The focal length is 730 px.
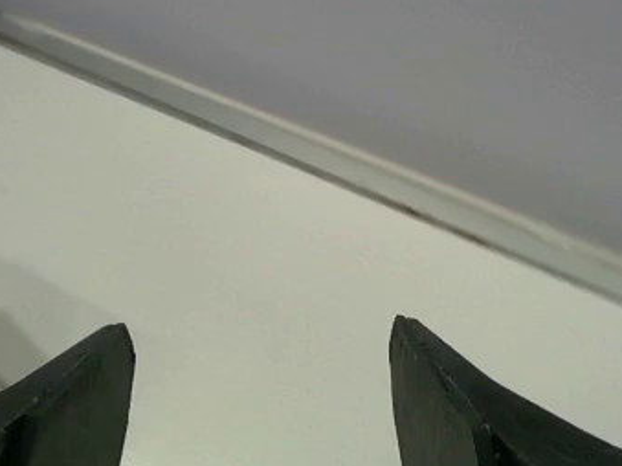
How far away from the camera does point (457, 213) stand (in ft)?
1.870

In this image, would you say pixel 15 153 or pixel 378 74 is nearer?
pixel 378 74

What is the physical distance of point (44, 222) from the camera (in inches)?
22.86

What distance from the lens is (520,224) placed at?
0.560 metres

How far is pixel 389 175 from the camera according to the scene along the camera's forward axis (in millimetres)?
596

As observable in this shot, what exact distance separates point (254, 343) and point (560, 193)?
0.247 metres

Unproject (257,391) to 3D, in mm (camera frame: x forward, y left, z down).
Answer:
(496, 37, 109)

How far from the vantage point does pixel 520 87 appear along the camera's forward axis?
0.475m

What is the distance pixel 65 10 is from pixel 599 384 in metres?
0.568

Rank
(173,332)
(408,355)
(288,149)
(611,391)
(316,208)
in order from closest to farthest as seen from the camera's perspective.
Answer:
(408,355) < (611,391) < (173,332) < (316,208) < (288,149)

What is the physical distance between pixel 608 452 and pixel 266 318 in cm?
45.0

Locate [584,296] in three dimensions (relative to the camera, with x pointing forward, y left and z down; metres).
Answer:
(0.520, -0.194, 0.045)

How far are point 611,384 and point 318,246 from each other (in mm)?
225

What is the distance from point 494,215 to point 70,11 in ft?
1.434

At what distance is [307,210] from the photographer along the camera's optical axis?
57.3cm

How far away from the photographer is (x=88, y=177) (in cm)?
60.2

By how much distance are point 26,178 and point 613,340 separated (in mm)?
475

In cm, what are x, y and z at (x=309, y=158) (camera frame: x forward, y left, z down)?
(61.1, 0.2, -6.2)

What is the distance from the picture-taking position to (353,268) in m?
0.542

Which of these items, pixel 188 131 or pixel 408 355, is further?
pixel 188 131

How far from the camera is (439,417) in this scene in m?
0.102

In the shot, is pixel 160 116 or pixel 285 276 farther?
pixel 160 116

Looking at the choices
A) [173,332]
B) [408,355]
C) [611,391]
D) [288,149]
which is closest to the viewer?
[408,355]
